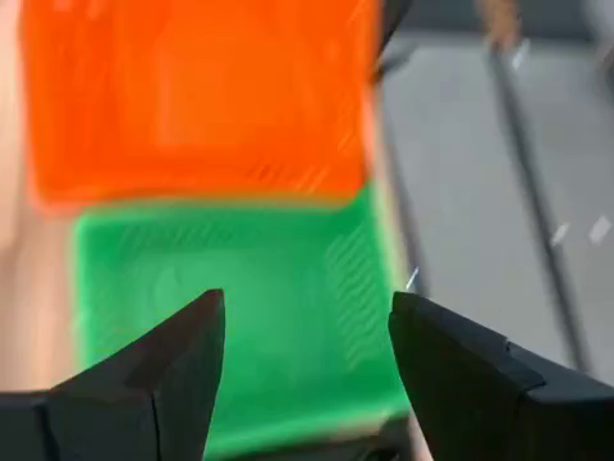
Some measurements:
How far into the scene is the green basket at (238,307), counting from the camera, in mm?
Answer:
260 mm
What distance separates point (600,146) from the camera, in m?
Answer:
1.552 m
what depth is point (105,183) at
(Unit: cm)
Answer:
19.9 cm
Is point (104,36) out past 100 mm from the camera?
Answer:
Yes
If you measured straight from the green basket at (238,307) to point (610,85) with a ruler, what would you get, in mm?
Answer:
1931 mm
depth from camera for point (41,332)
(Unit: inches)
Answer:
10.6 in
